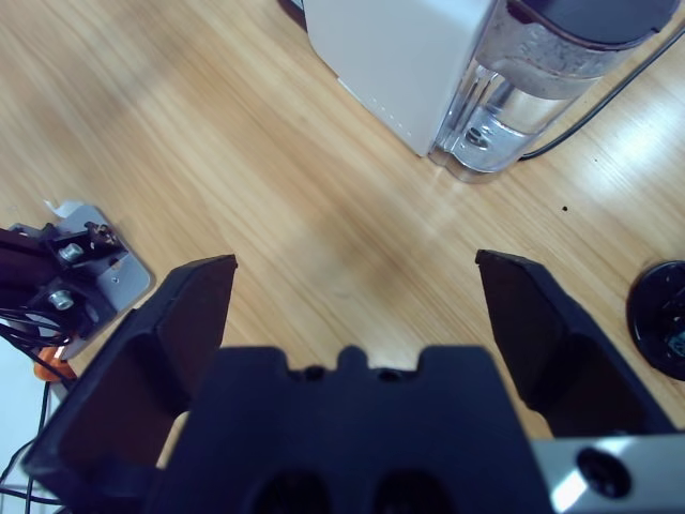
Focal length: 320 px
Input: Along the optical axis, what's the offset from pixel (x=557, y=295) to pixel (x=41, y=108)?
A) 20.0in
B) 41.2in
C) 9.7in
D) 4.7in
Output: C) 9.7in
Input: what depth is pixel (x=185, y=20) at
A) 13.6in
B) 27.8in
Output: A) 13.6in
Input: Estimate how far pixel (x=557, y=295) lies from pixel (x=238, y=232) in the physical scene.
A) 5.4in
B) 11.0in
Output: B) 11.0in
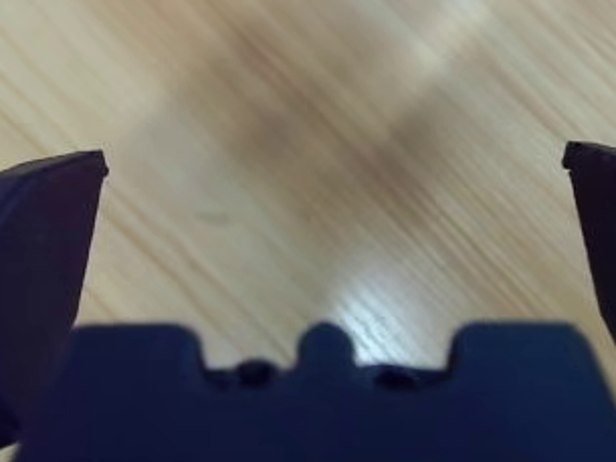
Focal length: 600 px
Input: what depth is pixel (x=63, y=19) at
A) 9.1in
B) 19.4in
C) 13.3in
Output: A) 9.1in
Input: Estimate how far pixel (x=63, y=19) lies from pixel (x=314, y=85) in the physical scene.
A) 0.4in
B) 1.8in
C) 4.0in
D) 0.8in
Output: C) 4.0in
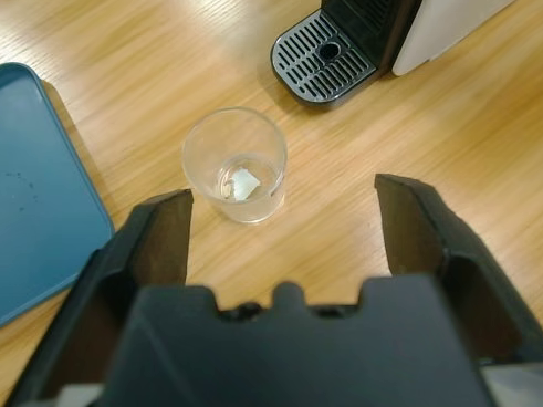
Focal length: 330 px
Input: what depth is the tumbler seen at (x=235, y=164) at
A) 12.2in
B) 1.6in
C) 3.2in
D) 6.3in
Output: A) 12.2in
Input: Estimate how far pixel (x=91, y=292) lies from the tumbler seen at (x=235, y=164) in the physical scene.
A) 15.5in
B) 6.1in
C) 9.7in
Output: C) 9.7in
